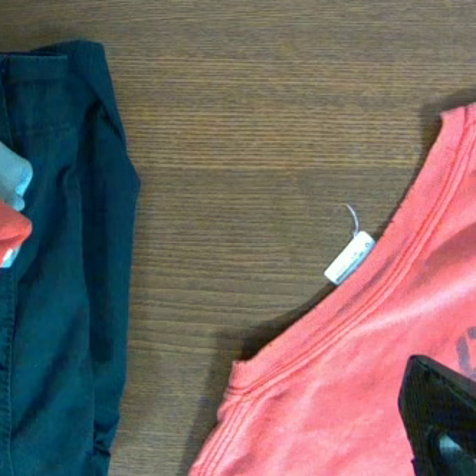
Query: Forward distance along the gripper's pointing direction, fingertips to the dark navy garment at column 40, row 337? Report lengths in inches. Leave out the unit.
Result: 4.1
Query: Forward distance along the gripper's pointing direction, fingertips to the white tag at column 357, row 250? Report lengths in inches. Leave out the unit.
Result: 5.9
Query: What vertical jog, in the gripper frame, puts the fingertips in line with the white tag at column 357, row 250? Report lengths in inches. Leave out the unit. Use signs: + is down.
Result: 2.2
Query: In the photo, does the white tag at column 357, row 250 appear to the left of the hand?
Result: no
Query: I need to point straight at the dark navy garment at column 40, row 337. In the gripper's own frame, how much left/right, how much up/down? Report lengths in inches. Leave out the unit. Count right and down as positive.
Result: -2.6, 3.0
